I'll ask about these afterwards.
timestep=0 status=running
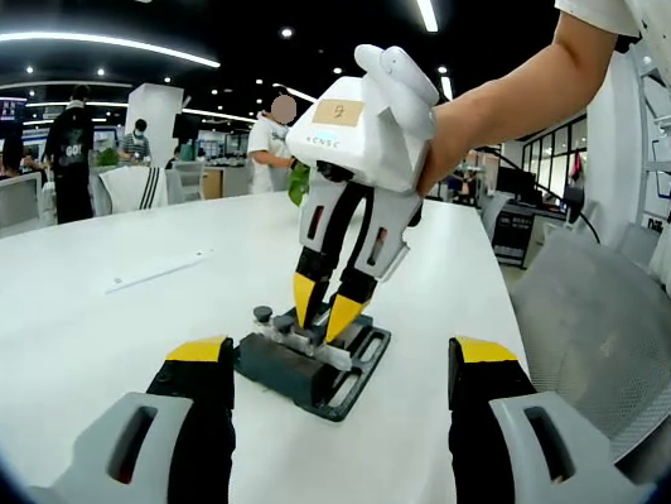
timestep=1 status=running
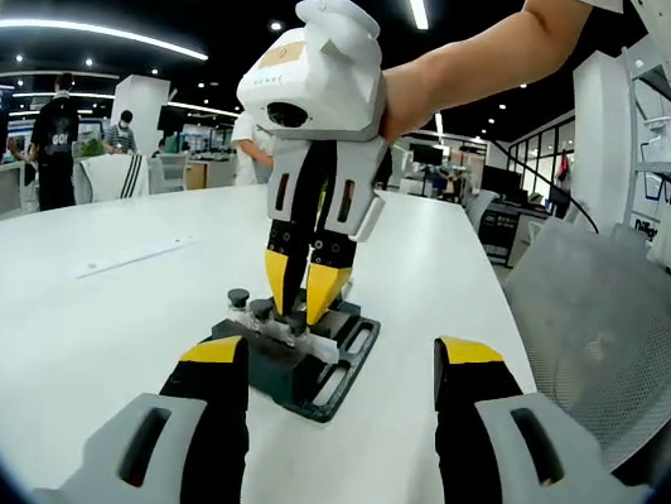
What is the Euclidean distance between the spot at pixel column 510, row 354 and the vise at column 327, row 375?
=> The spot at pixel column 510, row 354 and the vise at column 327, row 375 are 21 centimeters apart.
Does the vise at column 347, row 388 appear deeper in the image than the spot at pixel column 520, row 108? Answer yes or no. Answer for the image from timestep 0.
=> Yes
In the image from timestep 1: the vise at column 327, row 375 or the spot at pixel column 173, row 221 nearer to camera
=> Of the vise at column 327, row 375 and the spot at pixel column 173, row 221, nearest the camera position is the vise at column 327, row 375.
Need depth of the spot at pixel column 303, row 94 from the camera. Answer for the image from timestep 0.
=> The distance between the lens and the spot at pixel column 303, row 94 is 511 centimeters.
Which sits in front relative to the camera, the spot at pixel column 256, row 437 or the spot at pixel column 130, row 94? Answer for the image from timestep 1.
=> Measured from the camera, the closer of the spot at pixel column 256, row 437 and the spot at pixel column 130, row 94 is the spot at pixel column 256, row 437.
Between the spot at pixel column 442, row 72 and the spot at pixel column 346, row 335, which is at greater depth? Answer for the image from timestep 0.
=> Of the spot at pixel column 442, row 72 and the spot at pixel column 346, row 335, the one farther from the camera is the spot at pixel column 442, row 72.
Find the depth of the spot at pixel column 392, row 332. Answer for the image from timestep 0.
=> The camera sees the spot at pixel column 392, row 332 at a depth of 34 centimeters.
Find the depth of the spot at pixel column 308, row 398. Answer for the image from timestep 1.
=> The estimated depth of the spot at pixel column 308, row 398 from the camera is 19 centimeters.
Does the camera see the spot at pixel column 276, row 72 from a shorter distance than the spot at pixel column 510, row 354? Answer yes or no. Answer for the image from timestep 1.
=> Yes
